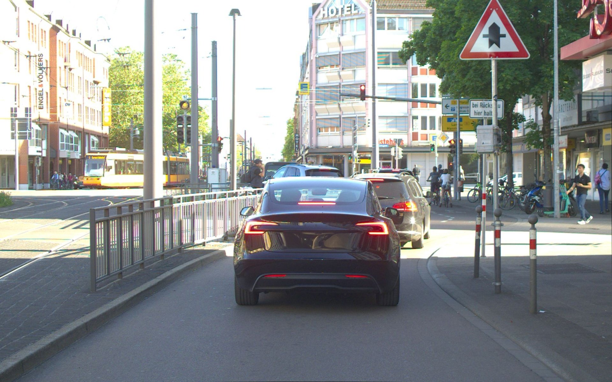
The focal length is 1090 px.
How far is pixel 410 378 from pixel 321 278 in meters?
3.21

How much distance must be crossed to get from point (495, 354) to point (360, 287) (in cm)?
242

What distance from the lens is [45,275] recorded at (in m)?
14.7

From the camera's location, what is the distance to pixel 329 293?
11485mm

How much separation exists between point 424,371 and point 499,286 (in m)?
5.67

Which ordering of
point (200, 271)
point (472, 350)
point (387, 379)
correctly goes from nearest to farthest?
point (387, 379)
point (472, 350)
point (200, 271)

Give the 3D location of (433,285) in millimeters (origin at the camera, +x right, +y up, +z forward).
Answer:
(1748, -1318, 14733)

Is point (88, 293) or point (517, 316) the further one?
point (88, 293)

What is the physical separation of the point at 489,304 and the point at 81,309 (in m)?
4.54

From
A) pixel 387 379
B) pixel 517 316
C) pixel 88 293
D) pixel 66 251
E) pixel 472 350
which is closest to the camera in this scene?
pixel 387 379

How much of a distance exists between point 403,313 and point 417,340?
68.6 inches

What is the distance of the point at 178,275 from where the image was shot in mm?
14623

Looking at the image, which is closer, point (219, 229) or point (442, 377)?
point (442, 377)

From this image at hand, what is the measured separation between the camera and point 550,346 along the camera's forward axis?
9.27 metres

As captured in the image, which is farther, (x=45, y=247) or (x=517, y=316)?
(x=45, y=247)

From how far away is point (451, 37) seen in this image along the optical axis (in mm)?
44079

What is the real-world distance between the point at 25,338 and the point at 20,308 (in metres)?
2.20

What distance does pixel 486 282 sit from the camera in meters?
14.2

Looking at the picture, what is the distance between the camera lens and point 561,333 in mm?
10024

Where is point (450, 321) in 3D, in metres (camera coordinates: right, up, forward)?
(1.49, -1.36, 11.09)

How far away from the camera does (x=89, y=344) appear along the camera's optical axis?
9.67 metres

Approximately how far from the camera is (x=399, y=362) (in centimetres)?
877

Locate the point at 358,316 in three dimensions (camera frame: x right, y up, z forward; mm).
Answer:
(577, -1363, 11558)
